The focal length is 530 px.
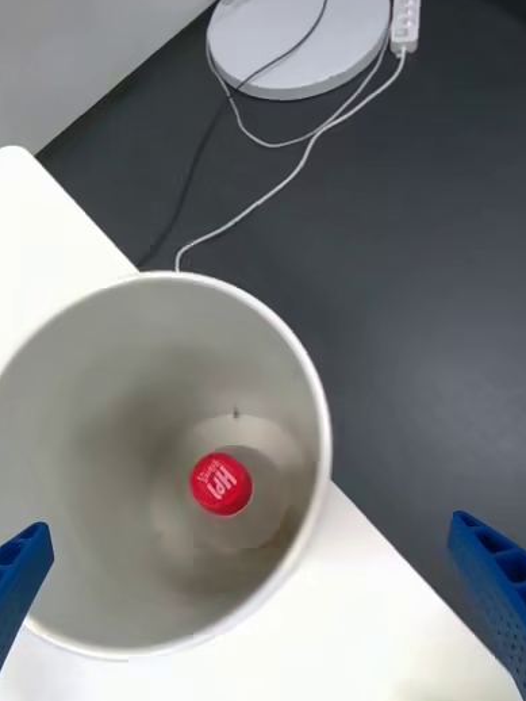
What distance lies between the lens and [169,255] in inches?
58.80

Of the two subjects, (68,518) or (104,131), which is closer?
(68,518)

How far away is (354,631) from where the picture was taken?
43.1 centimetres

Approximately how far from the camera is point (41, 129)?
1696mm

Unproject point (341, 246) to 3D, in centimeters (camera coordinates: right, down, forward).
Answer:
(20.3, -26.7, 140.3)

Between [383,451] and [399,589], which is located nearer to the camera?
[399,589]

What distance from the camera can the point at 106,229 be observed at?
61.93 inches

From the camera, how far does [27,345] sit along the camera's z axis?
31.6 cm

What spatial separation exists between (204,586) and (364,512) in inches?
32.21

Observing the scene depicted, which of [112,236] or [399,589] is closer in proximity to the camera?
[399,589]

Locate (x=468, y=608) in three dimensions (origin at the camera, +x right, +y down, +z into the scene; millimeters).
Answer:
(407, 511, 1028)

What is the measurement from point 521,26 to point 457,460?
4.188ft

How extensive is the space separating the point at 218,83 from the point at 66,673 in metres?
1.69

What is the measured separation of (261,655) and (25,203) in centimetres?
59.0

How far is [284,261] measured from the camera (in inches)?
55.86

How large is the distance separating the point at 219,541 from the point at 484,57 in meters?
1.62

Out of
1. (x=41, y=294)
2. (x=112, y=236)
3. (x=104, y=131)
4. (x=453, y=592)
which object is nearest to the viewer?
(x=41, y=294)

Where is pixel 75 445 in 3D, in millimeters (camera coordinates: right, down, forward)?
(-137, 70, 382)

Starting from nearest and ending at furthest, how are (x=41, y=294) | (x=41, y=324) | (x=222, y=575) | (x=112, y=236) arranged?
(x=41, y=324), (x=222, y=575), (x=41, y=294), (x=112, y=236)

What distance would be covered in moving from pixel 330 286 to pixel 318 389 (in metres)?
1.12

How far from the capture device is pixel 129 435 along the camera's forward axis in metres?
0.44

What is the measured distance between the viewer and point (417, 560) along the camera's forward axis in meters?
1.09

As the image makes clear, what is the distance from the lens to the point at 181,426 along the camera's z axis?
0.50 metres
